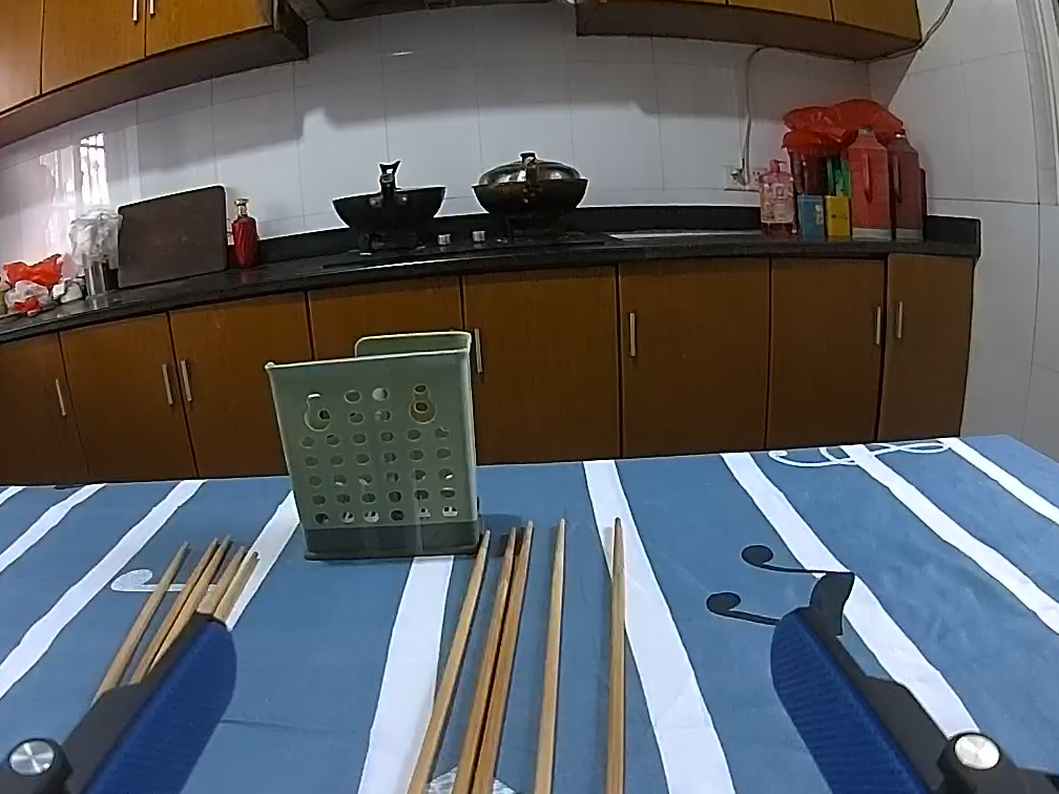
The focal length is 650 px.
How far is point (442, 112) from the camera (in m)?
1.877
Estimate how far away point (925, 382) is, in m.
1.655
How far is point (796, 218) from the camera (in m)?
1.913
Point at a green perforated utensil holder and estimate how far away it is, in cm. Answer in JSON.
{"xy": [378, 425], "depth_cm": 41.1}
